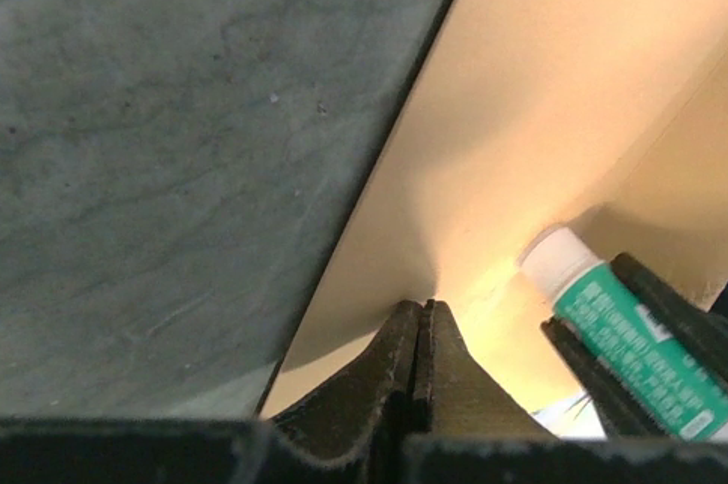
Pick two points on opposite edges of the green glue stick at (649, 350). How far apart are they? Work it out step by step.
True size ~ 1.7 cm
Edges: (619, 379), (668, 332)
Apparent size = sqrt((668 - 619)**2 + (379 - 332)**2) = 68 px
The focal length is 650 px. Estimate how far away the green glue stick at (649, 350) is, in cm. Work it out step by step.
Depth = focal length * true size / apparent size = 650 * 1.7 / 68 = 16.2 cm
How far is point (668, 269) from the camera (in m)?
0.190
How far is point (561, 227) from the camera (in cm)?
17.5
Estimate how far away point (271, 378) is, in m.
0.135
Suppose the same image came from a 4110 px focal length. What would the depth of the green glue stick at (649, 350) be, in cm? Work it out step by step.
Depth = focal length * true size / apparent size = 4110 * 1.7 / 68 = 102.8 cm
